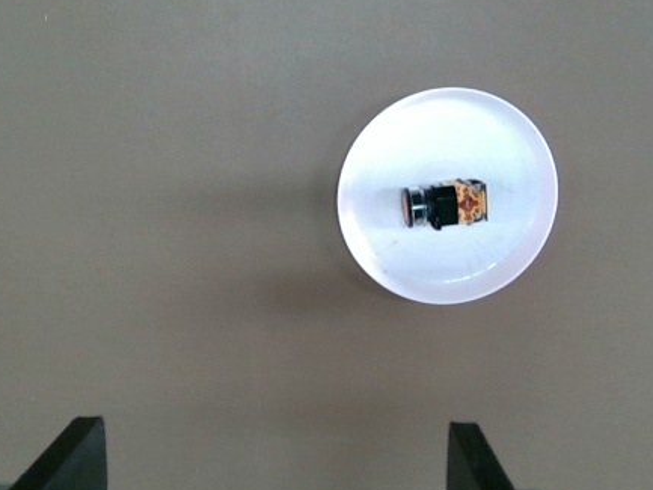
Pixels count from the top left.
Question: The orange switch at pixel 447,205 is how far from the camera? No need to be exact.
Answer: 0.48 m

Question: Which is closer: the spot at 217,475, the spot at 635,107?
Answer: the spot at 635,107

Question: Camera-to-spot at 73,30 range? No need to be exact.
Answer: 0.47 m

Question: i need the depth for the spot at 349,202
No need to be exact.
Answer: 0.50 m

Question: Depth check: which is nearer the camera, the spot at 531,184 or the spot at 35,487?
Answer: the spot at 35,487

